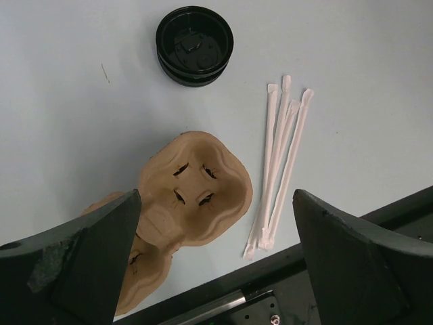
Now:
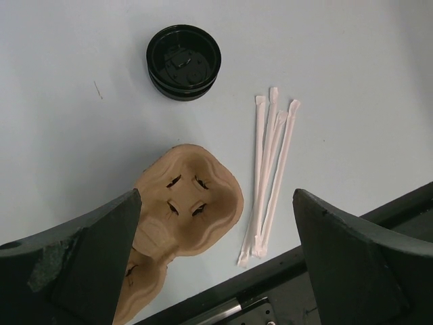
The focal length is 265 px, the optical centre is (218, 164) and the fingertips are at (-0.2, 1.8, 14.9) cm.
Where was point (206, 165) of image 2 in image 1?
[214, 153]
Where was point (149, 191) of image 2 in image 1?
[155, 179]
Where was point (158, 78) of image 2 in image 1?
[168, 62]
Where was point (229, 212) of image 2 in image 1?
[236, 203]
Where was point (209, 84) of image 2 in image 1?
[220, 69]
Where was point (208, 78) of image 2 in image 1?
[220, 63]
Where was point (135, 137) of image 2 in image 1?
[143, 123]
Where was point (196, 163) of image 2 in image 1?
[204, 151]
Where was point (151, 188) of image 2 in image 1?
[158, 175]
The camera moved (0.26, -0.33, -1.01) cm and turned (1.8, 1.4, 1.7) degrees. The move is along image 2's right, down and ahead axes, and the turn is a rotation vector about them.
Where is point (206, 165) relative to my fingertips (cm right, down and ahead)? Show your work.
In image 1: (214, 153)
Lens distortion: small
Corrected for the turn = (214, 153) rotated by (-1.8, -1.4, -1.7) degrees = (207, 162)
Parallax in y = 162 - 165 = -3 px, too small to triangulate
Estimated depth ≈ 28.0 cm
Right of the camera = (x - centre x) * depth / focal length = (206 - 218) * 28.0 / 265 = -1.3 cm
Down from the camera = (y - centre y) * depth / focal length = (165 - 164) * 28.0 / 265 = 0.1 cm
From the fingertips = (right, down, depth) - fingertips = (-1.3, 0.1, 28.0) - (-0.2, 1.8, 14.9) = (-1.1, -1.7, 13.1) cm
Between the fingers? no
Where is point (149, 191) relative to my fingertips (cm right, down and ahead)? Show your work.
In image 1: (155, 179)
Lens distortion: small
Corrected for the turn = (155, 179) rotated by (-1.8, -1.4, -1.7) degrees = (149, 189)
Parallax in y = 189 - 191 = -2 px, too small to triangulate
Estimated depth ≈ 28.3 cm
Right of the camera = (x - centre x) * depth / focal length = (149 - 218) * 28.3 / 265 = -7.4 cm
Down from the camera = (y - centre y) * depth / focal length = (191 - 164) * 28.3 / 265 = 2.9 cm
From the fingertips = (right, down, depth) - fingertips = (-7.4, 2.9, 28.3) - (-0.2, 1.8, 14.9) = (-7.2, 1.1, 13.4) cm
Between the fingers? no
